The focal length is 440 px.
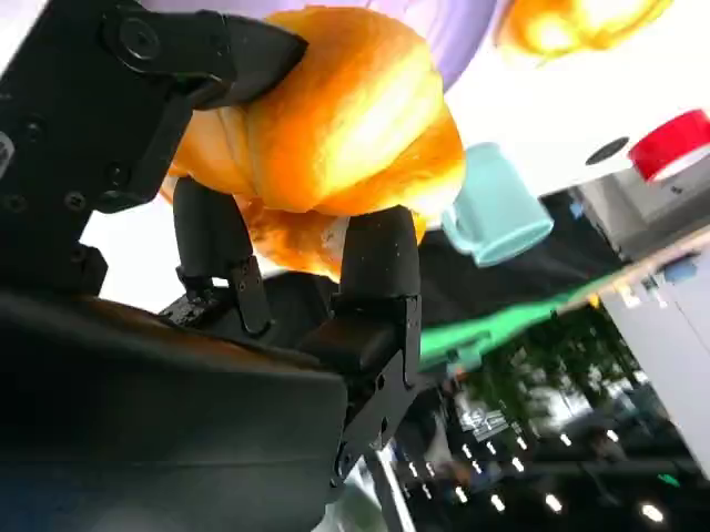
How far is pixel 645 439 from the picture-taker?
3765 millimetres

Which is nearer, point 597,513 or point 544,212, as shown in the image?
point 544,212

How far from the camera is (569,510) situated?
3819 millimetres

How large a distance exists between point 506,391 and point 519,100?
3794 millimetres

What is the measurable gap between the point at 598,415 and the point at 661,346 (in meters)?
2.148

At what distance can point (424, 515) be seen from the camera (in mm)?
3914

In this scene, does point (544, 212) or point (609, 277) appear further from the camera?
point (609, 277)

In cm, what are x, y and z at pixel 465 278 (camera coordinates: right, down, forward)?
(21.2, 1.6, 84.0)

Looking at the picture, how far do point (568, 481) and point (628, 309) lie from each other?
2.527 metres

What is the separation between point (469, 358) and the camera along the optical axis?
138.5 centimetres

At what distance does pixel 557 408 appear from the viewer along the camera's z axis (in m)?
3.626

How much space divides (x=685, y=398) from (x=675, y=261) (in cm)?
70.9

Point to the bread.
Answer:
(334,123)

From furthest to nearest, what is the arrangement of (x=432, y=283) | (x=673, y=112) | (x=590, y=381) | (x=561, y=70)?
(x=590, y=381) > (x=432, y=283) > (x=673, y=112) > (x=561, y=70)

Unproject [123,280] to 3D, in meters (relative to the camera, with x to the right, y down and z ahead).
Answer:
(-0.192, 0.009, 0.358)

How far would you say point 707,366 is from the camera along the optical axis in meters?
1.904

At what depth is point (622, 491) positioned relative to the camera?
12.418ft

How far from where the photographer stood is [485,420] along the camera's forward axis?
379.7cm
